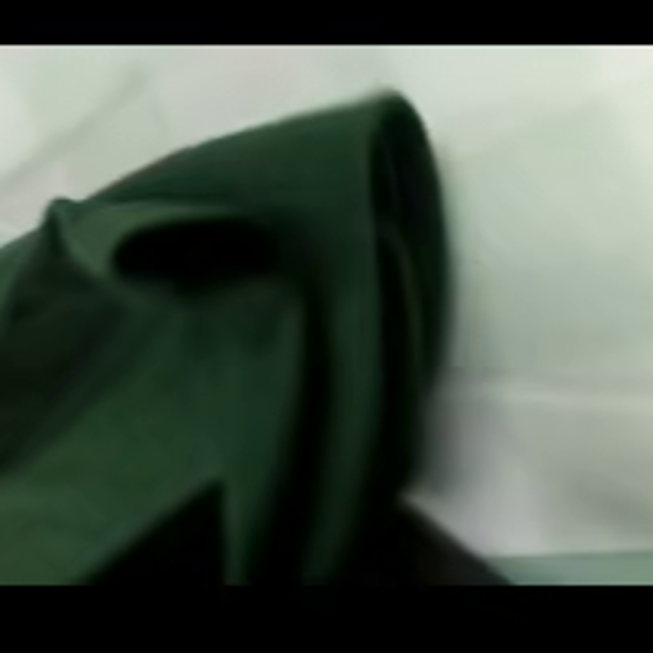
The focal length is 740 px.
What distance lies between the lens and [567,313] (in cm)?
14.3

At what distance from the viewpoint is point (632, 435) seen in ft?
0.485

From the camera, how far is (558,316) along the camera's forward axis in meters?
0.144

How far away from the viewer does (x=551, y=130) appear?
5.02 inches

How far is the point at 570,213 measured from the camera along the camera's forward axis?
0.132m

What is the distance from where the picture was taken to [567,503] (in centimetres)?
16.1

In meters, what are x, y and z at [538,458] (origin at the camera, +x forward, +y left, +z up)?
(0.160, -0.045, -0.028)

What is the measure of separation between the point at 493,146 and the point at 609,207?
22 millimetres

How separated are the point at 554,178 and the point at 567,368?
3.9cm

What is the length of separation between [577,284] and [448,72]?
0.044 m

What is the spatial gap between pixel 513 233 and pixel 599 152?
0.021m

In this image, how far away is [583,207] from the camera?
131 mm

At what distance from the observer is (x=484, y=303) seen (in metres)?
0.152

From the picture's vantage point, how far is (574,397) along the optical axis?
0.150 m

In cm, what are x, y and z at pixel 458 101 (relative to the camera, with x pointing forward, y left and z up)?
(13.3, -2.3, 4.0)

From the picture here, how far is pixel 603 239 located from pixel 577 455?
48mm

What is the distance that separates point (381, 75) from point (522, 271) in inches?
1.79

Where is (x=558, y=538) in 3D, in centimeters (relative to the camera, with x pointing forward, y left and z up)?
(16.6, -5.2, -4.7)
